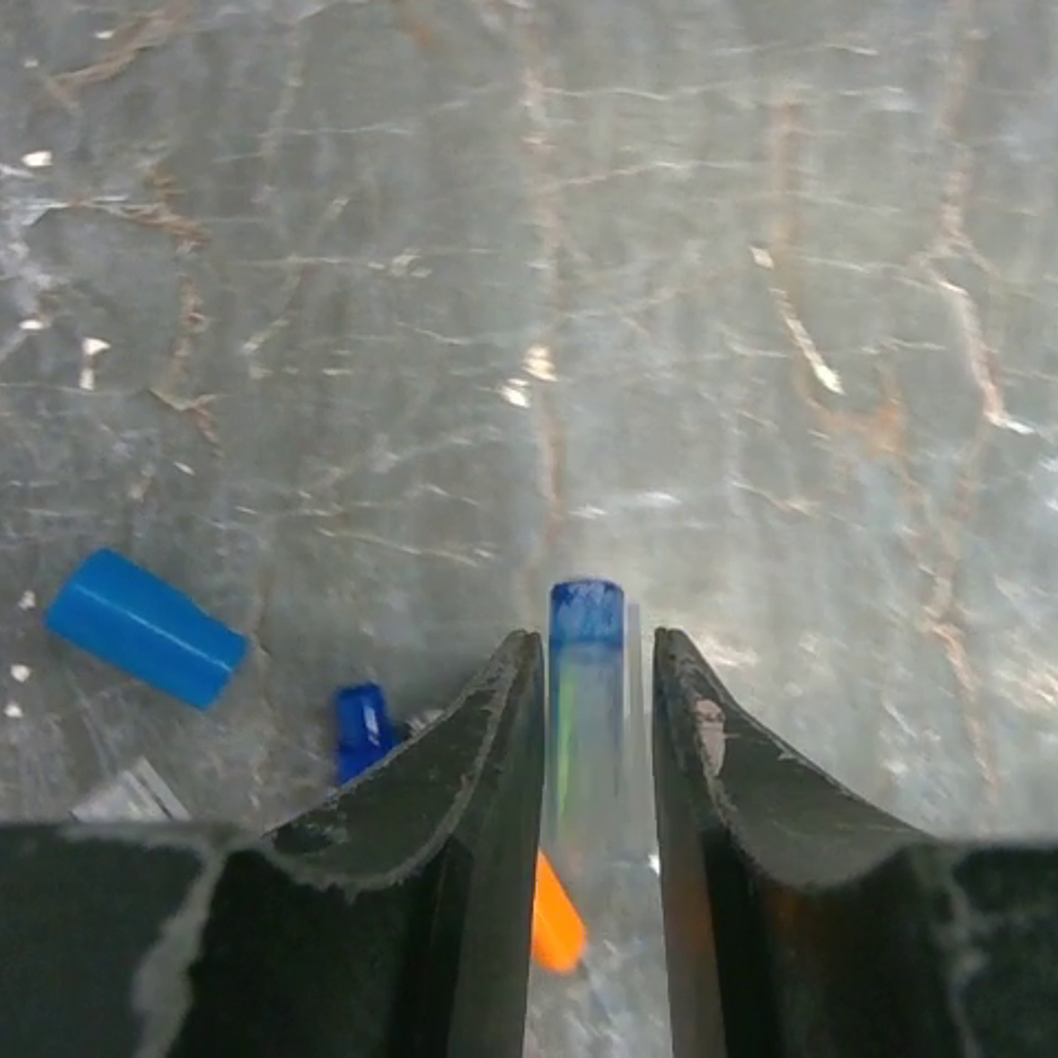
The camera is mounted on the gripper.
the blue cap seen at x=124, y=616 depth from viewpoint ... 6 inches
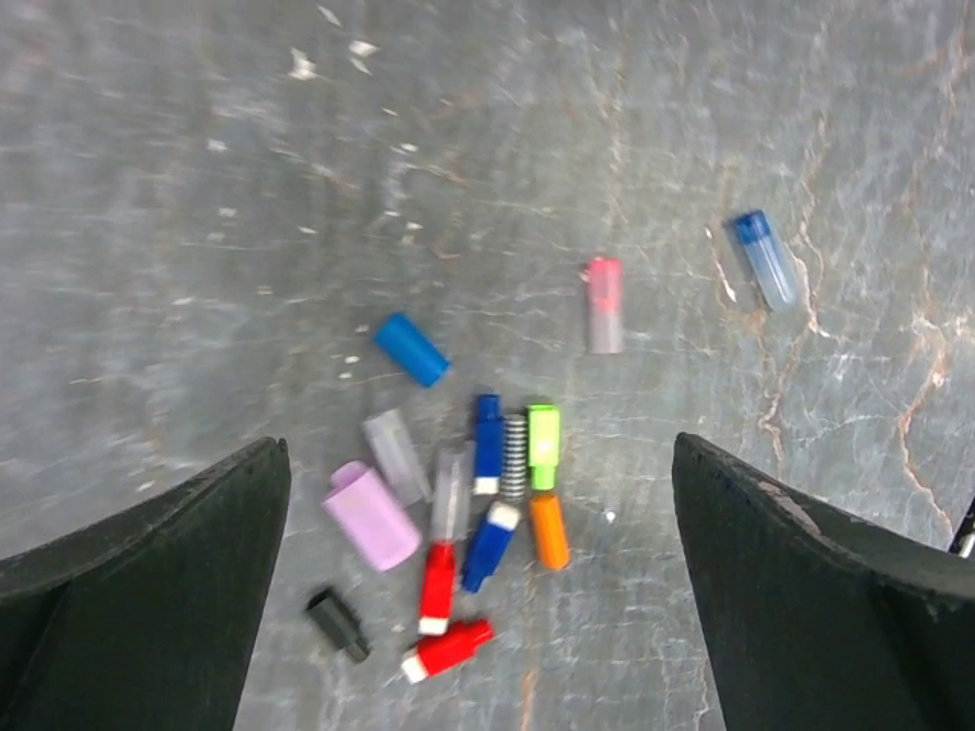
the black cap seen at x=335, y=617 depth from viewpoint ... 11 inches
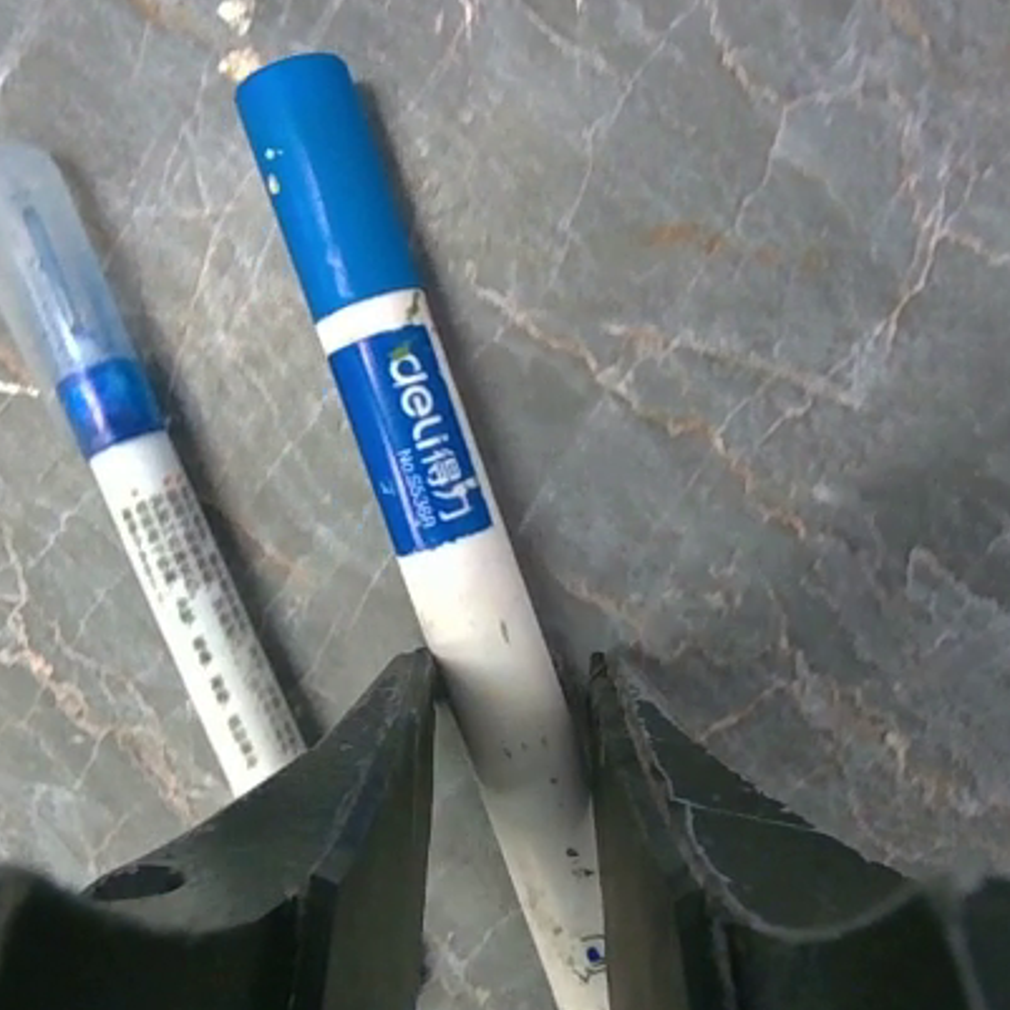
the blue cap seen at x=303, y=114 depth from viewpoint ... 5 inches
